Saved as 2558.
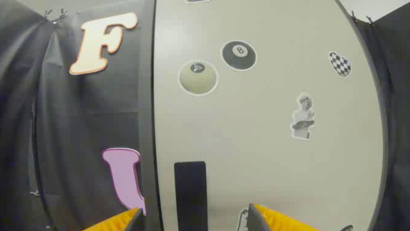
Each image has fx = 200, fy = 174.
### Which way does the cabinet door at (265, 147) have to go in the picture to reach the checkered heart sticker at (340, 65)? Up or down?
up

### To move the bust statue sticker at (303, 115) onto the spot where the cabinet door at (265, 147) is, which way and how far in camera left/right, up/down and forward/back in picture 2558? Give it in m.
0.044 to the left; 0.034 down; 0.005 back

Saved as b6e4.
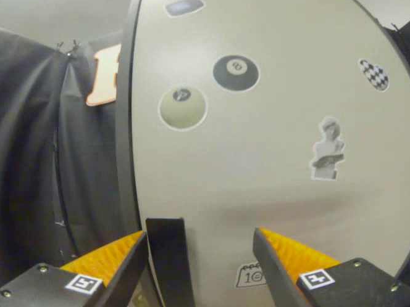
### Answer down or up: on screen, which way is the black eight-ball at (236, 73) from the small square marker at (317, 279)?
up

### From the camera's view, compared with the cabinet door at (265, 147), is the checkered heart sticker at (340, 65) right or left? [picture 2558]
right

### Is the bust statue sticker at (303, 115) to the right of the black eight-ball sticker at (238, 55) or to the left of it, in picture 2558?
right

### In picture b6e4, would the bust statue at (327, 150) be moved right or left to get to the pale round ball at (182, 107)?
left

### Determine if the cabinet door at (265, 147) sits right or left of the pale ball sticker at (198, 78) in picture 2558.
right

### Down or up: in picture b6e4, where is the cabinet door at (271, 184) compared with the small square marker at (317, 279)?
up

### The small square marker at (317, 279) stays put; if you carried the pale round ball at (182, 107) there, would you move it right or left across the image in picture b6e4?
right

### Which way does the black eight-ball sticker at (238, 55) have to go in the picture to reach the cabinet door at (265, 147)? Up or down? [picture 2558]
down

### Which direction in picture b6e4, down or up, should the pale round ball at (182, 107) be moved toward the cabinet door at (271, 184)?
down

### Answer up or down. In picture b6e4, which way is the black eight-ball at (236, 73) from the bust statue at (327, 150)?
up

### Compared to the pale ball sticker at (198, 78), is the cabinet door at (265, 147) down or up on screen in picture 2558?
down

